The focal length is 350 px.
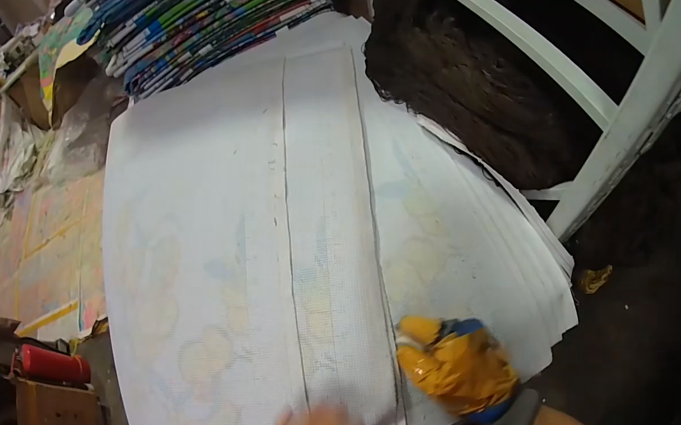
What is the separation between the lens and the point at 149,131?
0.56m

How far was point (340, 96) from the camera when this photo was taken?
513 mm

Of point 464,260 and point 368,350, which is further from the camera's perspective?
point 464,260

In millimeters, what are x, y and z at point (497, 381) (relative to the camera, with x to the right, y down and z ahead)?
(130, 140, 245)

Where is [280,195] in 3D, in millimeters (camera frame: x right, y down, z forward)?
(-77, -22, 444)

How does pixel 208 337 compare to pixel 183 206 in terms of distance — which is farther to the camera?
pixel 183 206

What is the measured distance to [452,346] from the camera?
0.843 ft

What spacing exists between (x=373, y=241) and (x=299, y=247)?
0.285ft

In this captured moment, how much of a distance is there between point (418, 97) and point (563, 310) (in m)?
0.34

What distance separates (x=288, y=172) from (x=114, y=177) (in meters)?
0.36

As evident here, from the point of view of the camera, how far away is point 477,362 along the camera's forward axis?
9.84 inches

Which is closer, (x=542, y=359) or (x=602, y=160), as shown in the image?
(x=602, y=160)

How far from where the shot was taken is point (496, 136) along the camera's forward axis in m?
0.39

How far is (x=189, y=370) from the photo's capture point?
1.188 ft

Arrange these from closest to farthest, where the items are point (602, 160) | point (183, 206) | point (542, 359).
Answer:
point (602, 160)
point (542, 359)
point (183, 206)

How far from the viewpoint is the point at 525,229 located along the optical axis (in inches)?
15.64

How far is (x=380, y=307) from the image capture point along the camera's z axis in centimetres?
37.2

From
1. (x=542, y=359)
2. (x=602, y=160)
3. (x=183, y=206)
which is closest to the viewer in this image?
(x=602, y=160)

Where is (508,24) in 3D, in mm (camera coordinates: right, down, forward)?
(178, -213, 314)

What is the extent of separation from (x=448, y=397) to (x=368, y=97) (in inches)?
16.72

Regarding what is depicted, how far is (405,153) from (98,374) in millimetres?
1602

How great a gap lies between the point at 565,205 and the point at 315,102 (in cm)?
37.6

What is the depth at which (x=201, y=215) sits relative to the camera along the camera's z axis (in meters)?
0.45
